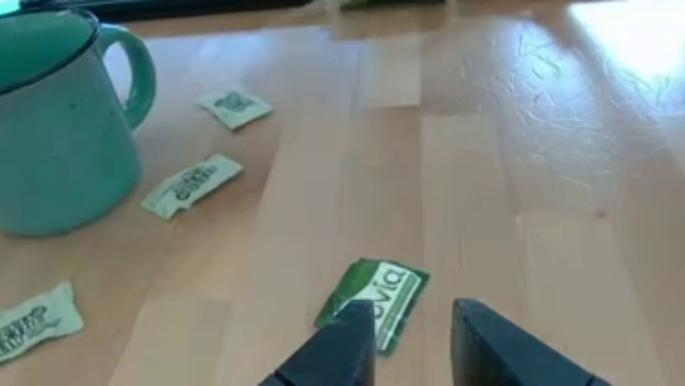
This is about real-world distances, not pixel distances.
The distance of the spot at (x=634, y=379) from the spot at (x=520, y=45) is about 29.7 cm.
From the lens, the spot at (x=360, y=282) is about 28.3 cm away.
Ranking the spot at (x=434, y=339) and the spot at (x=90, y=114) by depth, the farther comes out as the spot at (x=90, y=114).
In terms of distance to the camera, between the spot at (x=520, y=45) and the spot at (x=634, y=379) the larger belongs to the spot at (x=520, y=45).
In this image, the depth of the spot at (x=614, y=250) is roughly 28.5 cm.
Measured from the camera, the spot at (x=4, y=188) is 31.7 cm away.
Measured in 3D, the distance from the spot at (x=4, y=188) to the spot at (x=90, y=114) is 6.0 cm.
